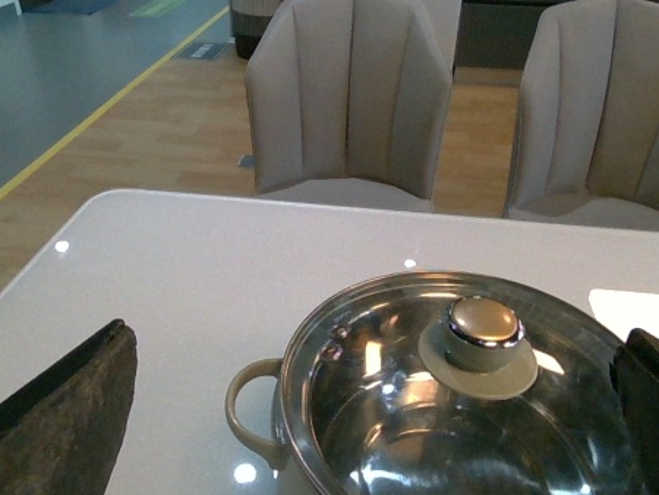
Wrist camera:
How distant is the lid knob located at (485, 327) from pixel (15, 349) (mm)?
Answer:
493
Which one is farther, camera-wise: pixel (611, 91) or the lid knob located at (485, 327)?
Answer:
pixel (611, 91)
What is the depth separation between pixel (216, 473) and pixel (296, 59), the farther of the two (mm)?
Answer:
916
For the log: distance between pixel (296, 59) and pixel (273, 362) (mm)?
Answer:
1129
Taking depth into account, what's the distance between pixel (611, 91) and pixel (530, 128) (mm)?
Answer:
226
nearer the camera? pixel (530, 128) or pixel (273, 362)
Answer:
pixel (273, 362)
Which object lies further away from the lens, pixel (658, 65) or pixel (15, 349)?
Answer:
pixel (658, 65)
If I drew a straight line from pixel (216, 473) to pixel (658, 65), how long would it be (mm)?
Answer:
1318
